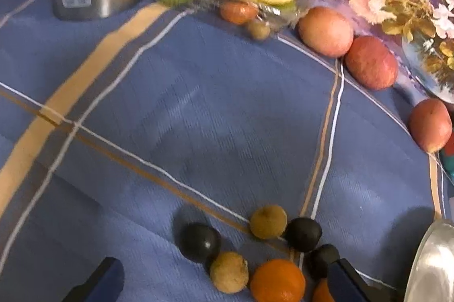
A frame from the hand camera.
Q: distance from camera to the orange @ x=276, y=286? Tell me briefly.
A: I'd say 140 millimetres.
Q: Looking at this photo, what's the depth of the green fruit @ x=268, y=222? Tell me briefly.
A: About 162 millimetres.
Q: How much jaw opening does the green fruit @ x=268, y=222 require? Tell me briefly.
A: 26 millimetres or so.
